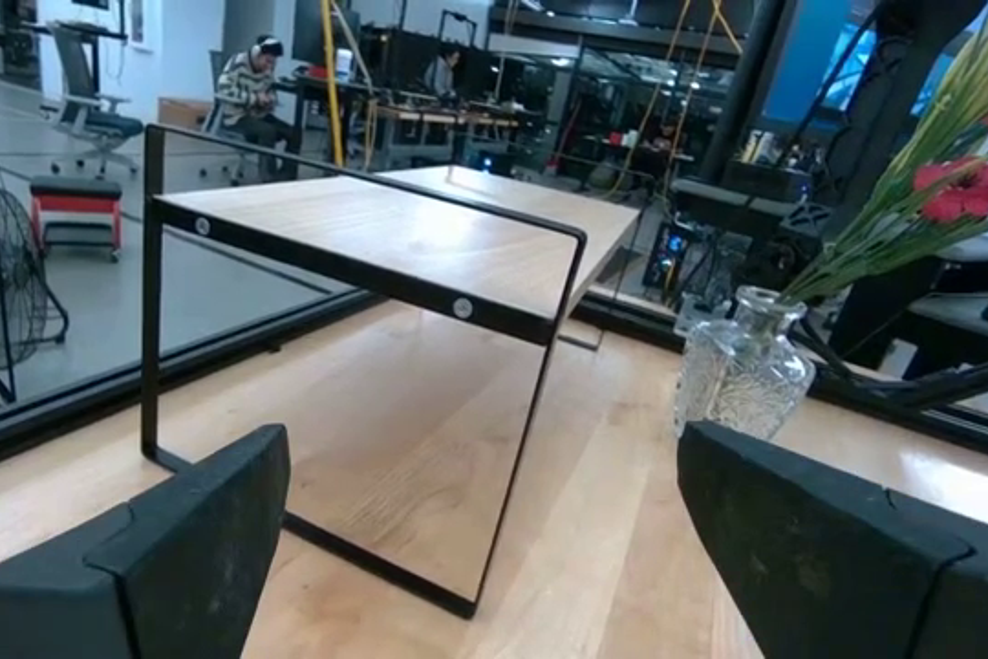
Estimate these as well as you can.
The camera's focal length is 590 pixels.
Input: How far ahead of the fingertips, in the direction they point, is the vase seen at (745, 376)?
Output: 274 mm ahead.
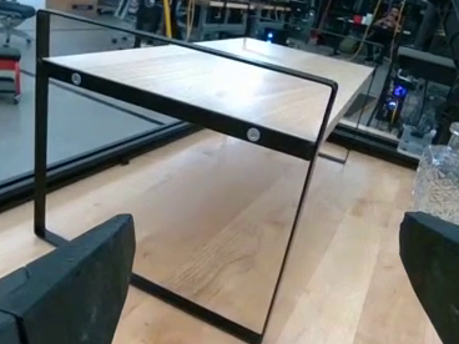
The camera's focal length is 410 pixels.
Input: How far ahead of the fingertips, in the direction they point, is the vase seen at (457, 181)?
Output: 252 mm ahead.
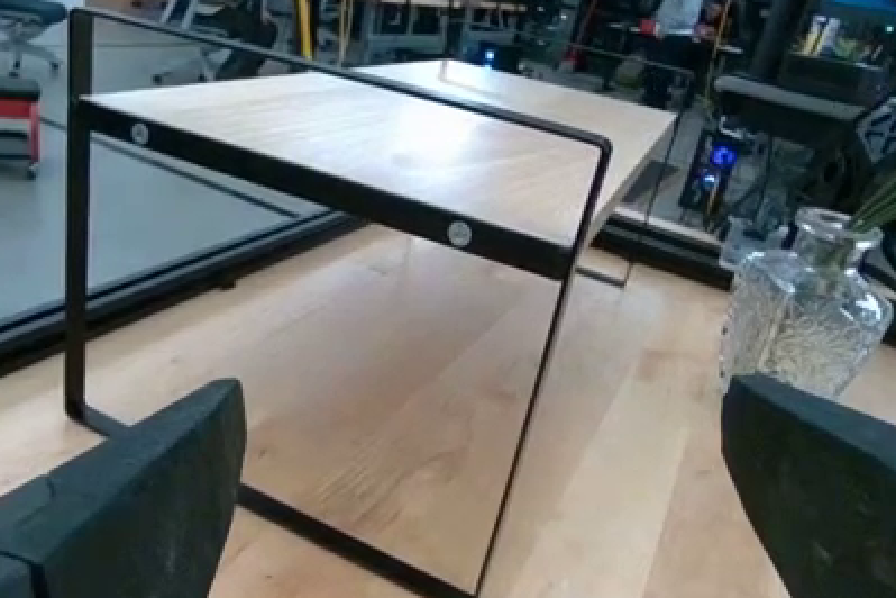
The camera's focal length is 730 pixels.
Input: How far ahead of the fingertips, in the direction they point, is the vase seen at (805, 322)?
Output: 265 mm ahead.
